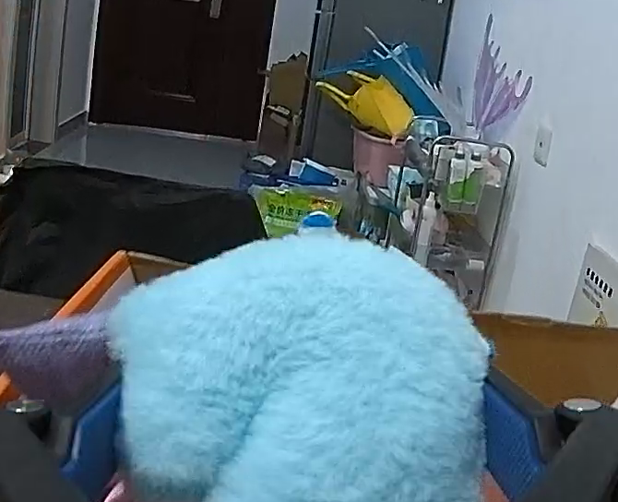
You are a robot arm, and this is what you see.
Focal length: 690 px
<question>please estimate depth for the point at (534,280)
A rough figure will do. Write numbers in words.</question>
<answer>one hundred sixty-seven centimetres</answer>
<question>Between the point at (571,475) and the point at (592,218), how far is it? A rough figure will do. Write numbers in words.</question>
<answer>one hundred forty-four centimetres</answer>
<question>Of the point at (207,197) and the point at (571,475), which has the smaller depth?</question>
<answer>the point at (571,475)</answer>
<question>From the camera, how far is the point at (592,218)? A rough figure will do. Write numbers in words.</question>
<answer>one hundred forty centimetres</answer>
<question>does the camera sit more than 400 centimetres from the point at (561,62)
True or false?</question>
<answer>false</answer>
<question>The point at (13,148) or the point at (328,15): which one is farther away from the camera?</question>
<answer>the point at (13,148)</answer>
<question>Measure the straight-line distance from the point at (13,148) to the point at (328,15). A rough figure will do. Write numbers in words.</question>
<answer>one hundred eighty-three centimetres</answer>
